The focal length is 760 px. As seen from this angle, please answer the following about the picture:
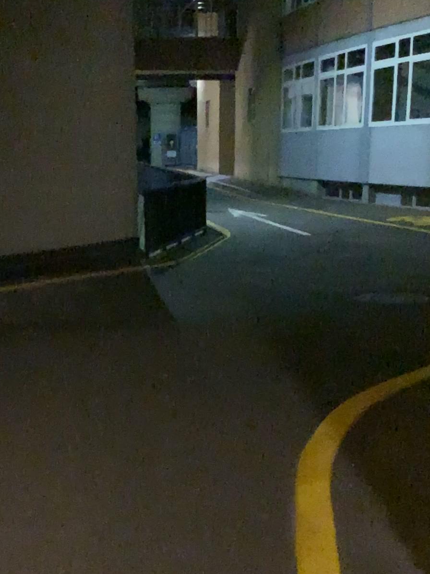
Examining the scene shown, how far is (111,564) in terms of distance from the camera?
107 inches

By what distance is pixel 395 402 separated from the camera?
454 cm

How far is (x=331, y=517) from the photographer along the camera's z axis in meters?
3.09

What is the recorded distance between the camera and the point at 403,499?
3.25 meters

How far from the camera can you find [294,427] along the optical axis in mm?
4111

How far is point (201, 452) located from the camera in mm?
3765

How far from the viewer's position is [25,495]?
3.24m

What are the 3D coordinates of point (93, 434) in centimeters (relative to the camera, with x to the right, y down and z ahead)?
(-64, 78, 398)

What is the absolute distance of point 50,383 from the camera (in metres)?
4.79

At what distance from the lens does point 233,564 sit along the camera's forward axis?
2.74m
